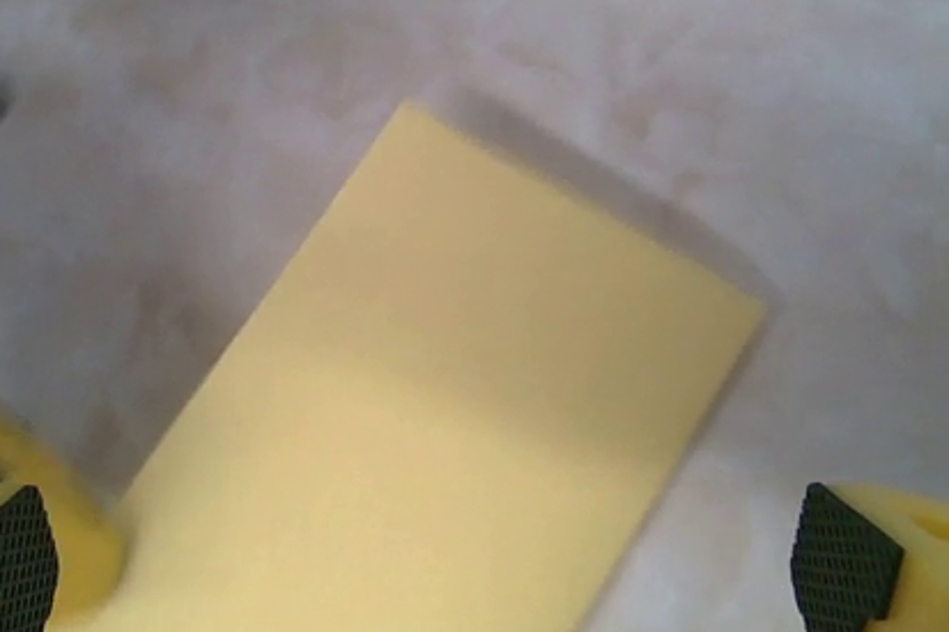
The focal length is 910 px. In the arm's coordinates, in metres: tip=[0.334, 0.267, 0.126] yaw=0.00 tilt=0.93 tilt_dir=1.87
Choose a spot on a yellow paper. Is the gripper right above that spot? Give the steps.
Yellow paper: at (403, 488)
Where the gripper would land: (621, 561)
Offset right in the image ≈ -0.045 m
Offset up in the image ≈ 0.015 m
Image right, in the arm's axes = (cos(yaw), sin(yaw)) = (cos(0.00), sin(0.00)) = (1.000, 0.000)
Image up, in the arm's axes = (-sin(yaw), cos(yaw)) = (0.000, 1.000)
Move = offset right * image right + offset up * image up = -0.045 * (1.000, 0.000) + 0.015 * (0.000, 1.000) = (-0.045, 0.015) m
New position = tip + move = (0.334, 0.267) + (-0.045, 0.015) = (0.289, 0.282) m
Length of the move = sqrt((-0.045)^2 + 0.015^2) = 0.047 m
Lined up (within 0.02 m)? 0.047 >= 0.02, so no
